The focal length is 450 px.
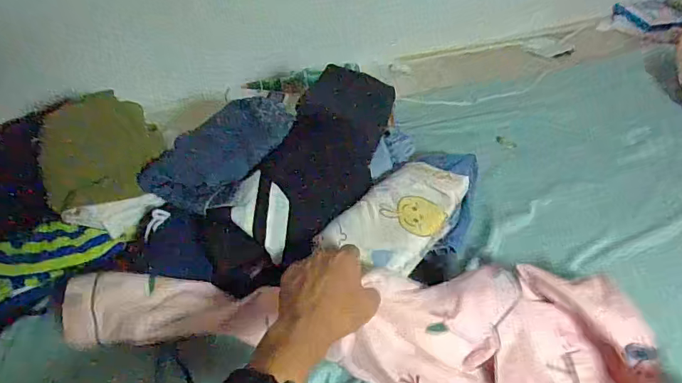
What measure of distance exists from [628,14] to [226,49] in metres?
1.125

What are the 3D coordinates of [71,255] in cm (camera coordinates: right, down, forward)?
(-35.3, 8.4, 59.4)

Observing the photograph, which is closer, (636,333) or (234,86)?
(636,333)

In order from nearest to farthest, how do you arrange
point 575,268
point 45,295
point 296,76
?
point 45,295 → point 575,268 → point 296,76

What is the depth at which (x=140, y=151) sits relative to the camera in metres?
0.609

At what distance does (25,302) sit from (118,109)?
26.1cm

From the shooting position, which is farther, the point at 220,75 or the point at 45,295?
the point at 220,75

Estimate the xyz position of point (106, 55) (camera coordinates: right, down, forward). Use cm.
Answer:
(-42.4, -24.6, 82.1)

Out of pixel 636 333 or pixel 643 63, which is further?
pixel 643 63

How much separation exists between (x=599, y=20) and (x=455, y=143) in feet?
2.588

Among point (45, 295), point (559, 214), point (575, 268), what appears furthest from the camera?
point (559, 214)

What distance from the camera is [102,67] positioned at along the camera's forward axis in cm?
81.5

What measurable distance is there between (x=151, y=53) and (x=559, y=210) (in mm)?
812

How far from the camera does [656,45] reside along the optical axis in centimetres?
109.9

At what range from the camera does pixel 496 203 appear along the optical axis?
30.06 inches

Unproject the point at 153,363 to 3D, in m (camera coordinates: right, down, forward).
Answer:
(-0.213, 0.196, 0.516)

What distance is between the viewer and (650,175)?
833mm

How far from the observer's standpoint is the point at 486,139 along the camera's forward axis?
2.956 feet

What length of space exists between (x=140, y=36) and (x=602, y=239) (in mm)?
899

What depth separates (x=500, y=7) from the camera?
1.400 meters

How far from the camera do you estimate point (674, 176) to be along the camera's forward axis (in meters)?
0.831

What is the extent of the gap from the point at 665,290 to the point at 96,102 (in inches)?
33.33

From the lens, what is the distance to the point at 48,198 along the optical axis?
1.803ft
